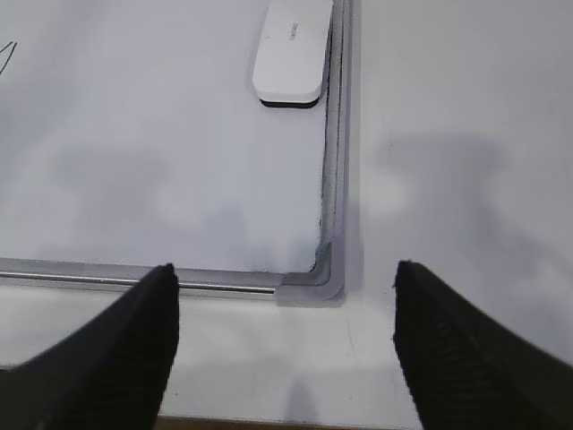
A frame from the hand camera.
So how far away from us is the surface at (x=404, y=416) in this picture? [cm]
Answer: About 26.6 cm.
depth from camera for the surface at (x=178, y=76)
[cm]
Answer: 43.2 cm.
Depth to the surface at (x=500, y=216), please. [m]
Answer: Around 0.328 m.
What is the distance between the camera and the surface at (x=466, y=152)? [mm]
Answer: Around 360 mm.
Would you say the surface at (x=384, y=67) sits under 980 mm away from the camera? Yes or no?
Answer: yes
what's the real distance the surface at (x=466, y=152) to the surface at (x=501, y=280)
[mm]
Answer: Approximately 110 mm.
